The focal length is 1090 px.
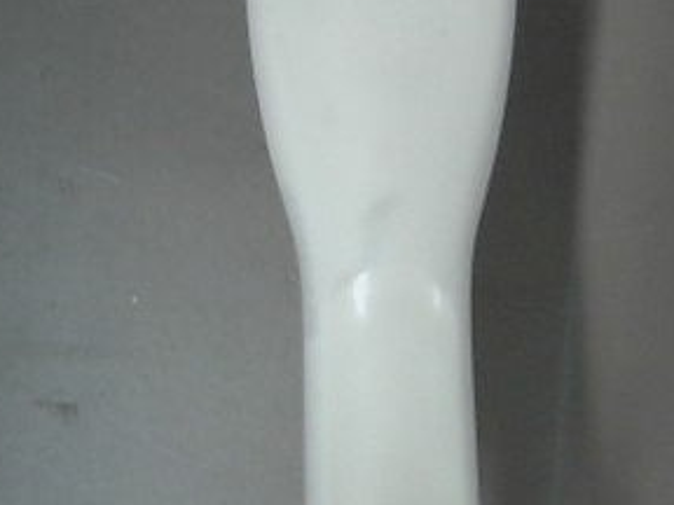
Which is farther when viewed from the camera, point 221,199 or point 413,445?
point 221,199

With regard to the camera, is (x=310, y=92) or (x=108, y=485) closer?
(x=310, y=92)

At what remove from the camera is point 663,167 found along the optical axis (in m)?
0.221

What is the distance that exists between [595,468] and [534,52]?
0.085 m

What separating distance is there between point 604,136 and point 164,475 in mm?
113

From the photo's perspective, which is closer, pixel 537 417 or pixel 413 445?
pixel 413 445

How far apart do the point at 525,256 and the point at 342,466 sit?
0.318 ft

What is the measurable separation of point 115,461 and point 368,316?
0.106 metres

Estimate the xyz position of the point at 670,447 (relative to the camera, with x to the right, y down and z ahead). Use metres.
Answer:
(0.068, 0.040, 0.223)

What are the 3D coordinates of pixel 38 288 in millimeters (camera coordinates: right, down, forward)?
(-62, 8, 225)

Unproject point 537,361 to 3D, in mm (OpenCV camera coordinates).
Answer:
(41, 22, 222)

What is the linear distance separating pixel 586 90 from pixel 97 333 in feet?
0.364

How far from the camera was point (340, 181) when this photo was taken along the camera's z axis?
140 millimetres

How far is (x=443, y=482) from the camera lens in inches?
5.34

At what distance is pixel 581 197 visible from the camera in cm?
22.1

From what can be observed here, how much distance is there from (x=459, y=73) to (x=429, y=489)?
2.11 inches

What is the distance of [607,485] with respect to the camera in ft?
0.733

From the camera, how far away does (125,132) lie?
0.736ft

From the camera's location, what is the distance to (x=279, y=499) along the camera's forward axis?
22.3 centimetres

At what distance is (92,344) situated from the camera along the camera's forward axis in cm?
22.5

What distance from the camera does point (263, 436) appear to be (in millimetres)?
224
